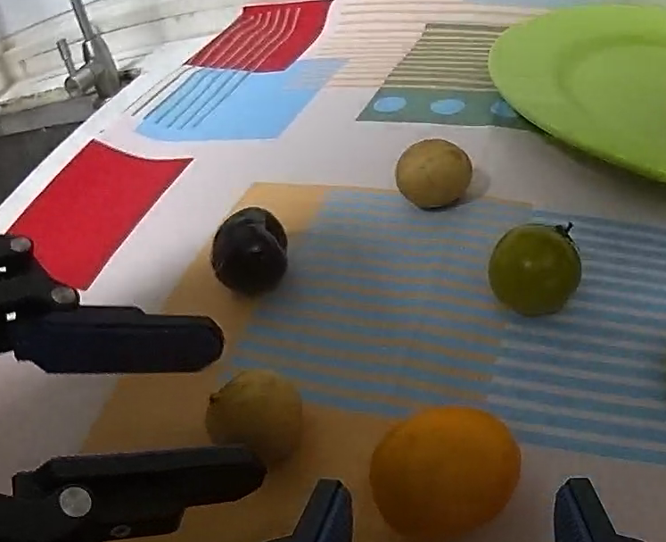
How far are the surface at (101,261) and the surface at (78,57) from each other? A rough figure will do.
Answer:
43 cm
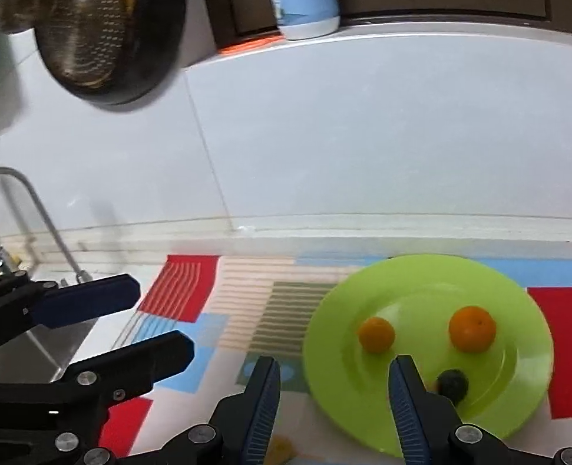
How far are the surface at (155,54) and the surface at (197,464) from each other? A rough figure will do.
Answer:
35 cm
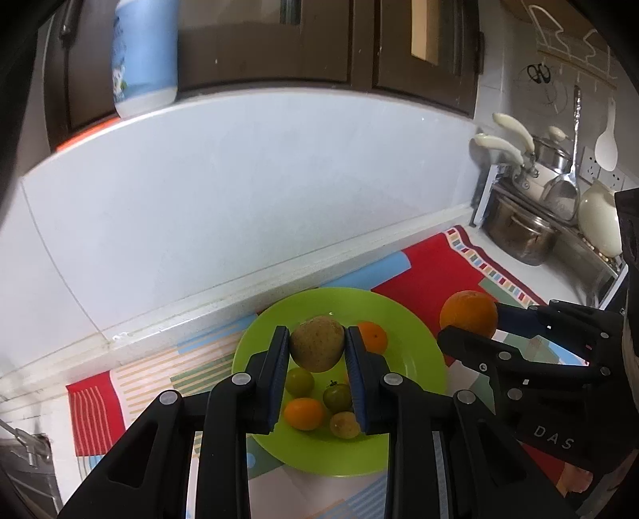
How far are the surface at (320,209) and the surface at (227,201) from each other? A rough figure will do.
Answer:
11 cm
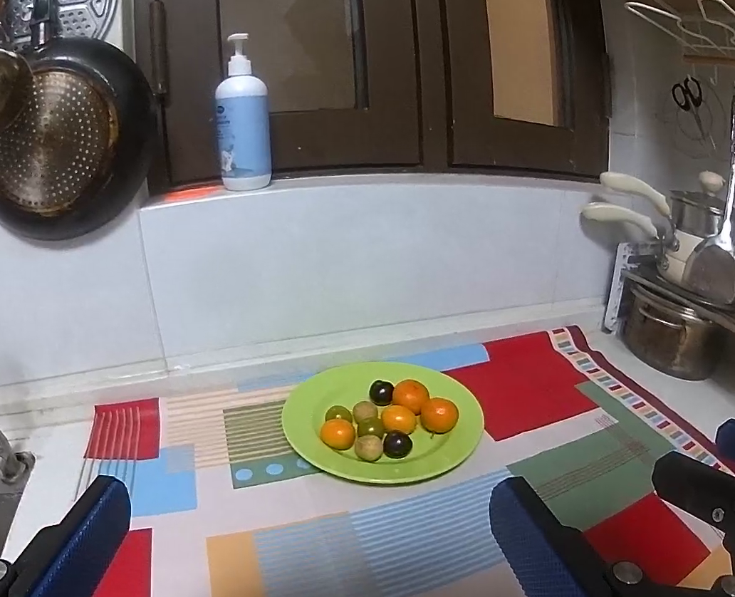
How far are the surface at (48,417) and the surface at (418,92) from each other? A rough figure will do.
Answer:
66 cm
